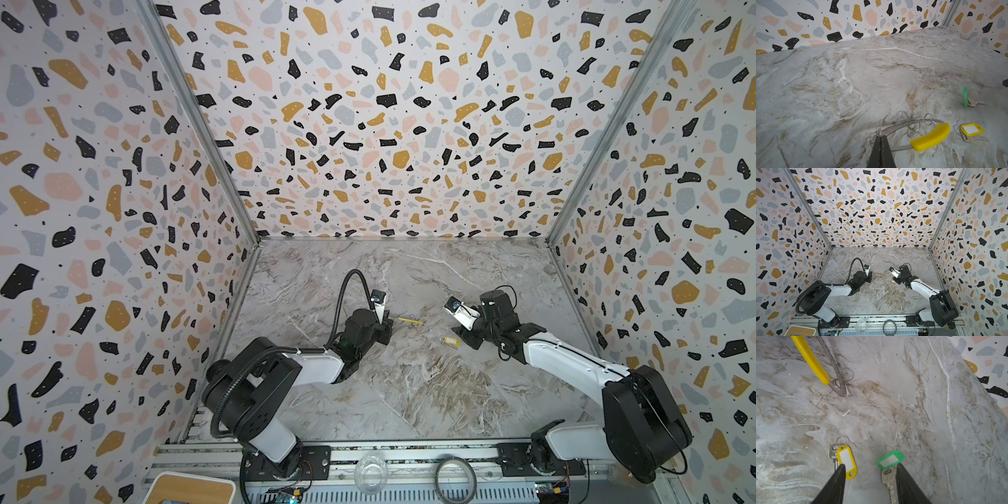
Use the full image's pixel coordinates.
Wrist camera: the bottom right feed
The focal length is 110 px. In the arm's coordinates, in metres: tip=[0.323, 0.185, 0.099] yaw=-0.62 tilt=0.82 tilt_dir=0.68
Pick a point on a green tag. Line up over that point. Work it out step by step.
Green tag: pixel (891, 460)
Spot straight below the gripper: (855, 458)
Gap right in the image ~ 0.053 m
Gap up in the image ~ -0.002 m
Image right, in the arm's axes = (cos(yaw), sin(yaw)) = (cos(-0.62), sin(-0.62)) = (0.814, -0.581)
Image up, in the arm's axes = (-sin(yaw), cos(yaw)) = (0.581, 0.814)
Move = gap right * image right + gap up * image up = 0.053 * (0.814, -0.581) + (-0.002) * (0.581, 0.814) = (0.042, -0.032) m
Goal = tip + move = (0.323, 0.185) + (0.042, -0.032) = (0.365, 0.153) m
Distance to move = sqrt(0.042**2 + (-0.032)**2) = 0.053 m
Lined up already (within 0.02 m)? 0.053 >= 0.02, so no
